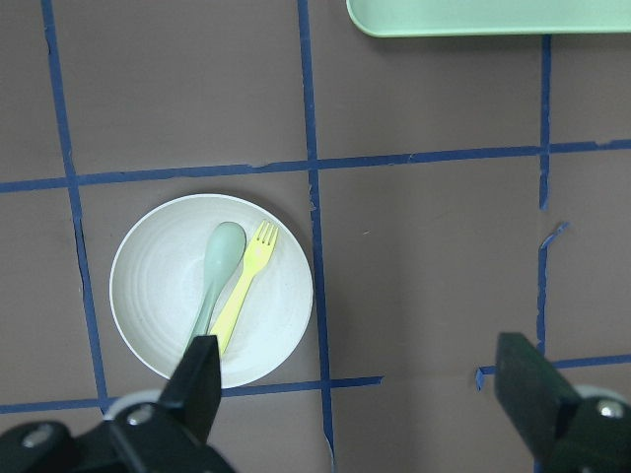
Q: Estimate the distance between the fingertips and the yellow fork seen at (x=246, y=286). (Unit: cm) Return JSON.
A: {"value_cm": 32.0}
